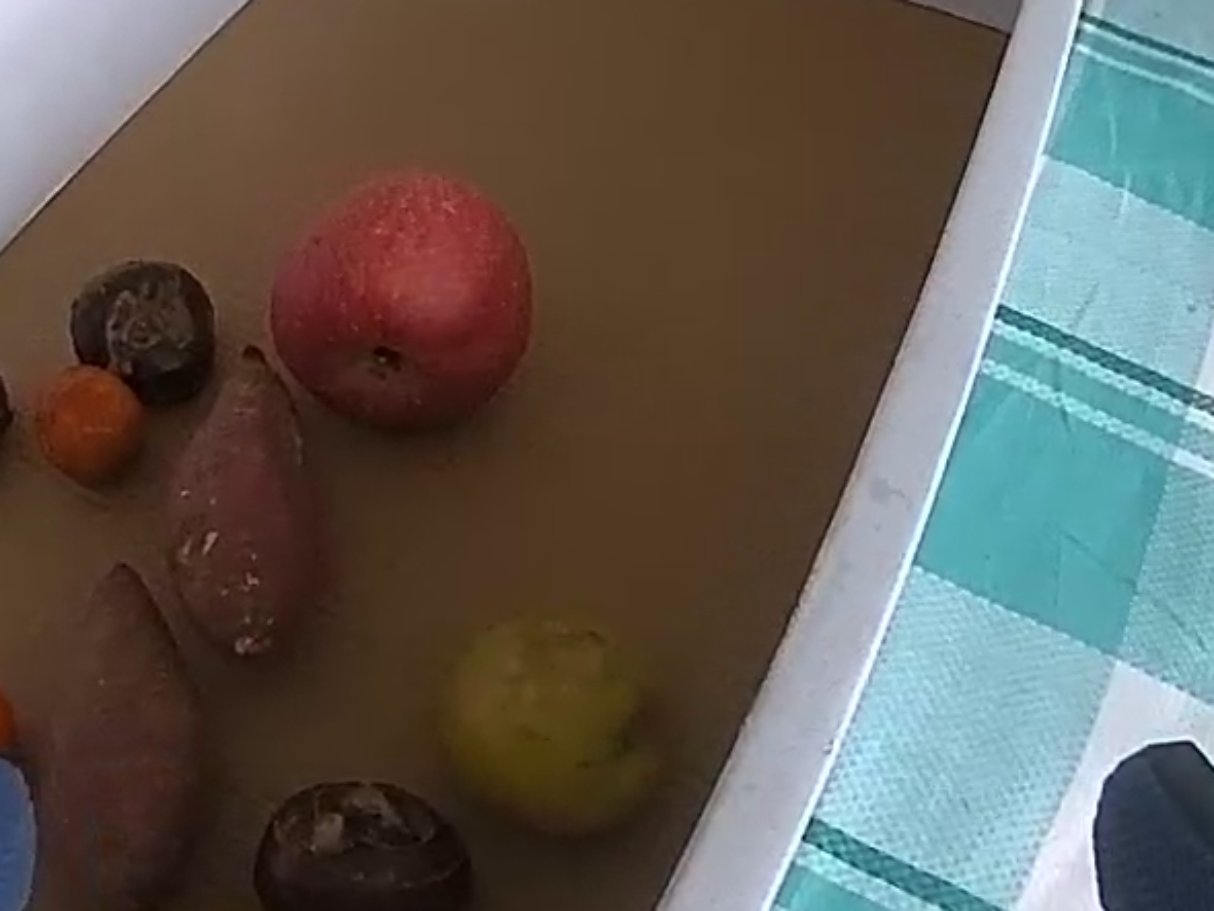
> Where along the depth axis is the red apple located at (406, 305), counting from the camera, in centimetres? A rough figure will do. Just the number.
31
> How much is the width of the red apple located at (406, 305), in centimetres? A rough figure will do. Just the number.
7
